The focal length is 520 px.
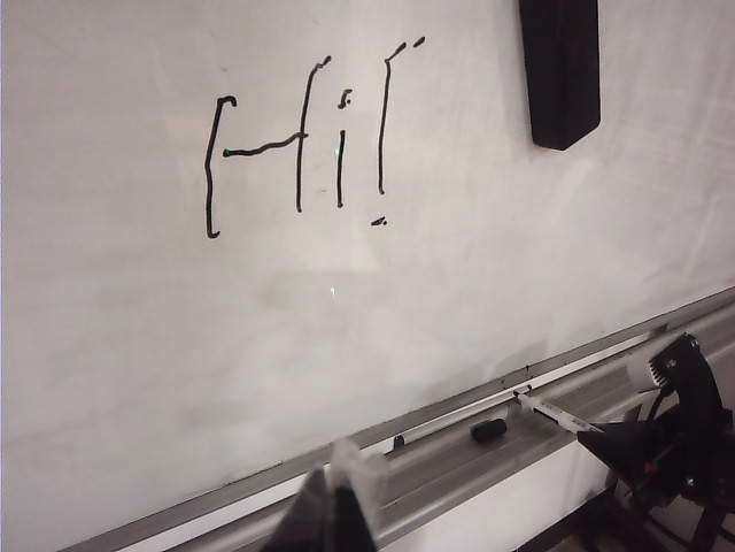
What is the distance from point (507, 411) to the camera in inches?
21.02

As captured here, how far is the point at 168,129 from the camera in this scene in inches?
10.11

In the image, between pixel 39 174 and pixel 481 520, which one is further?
pixel 481 520

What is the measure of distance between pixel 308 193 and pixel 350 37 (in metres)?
0.09

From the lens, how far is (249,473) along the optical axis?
1.246 feet

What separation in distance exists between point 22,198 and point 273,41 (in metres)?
0.14

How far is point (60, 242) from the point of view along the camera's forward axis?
0.25 metres

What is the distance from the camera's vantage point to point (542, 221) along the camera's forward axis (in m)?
0.47

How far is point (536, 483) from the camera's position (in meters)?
1.28

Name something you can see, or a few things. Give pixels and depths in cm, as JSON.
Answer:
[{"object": "marker", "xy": [554, 414], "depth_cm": 52.0}, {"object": "tray", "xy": [459, 454], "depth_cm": 47.9}, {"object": "black eraser", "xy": [559, 71], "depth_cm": 36.7}, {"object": "whiteboard", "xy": [138, 345], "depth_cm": 29.1}]

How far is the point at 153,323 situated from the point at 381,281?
0.520 feet

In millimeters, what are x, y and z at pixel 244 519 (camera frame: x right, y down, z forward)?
(-98, 178, 386)

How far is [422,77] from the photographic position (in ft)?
1.09

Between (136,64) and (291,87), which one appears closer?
(136,64)

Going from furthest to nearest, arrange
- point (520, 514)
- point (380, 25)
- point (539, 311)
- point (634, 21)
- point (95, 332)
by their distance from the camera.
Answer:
point (520, 514) > point (539, 311) > point (634, 21) > point (380, 25) > point (95, 332)

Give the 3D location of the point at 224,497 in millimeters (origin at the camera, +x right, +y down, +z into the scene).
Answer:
(-109, 156, 372)

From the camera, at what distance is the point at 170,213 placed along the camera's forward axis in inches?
10.76

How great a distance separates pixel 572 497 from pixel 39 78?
1583 millimetres
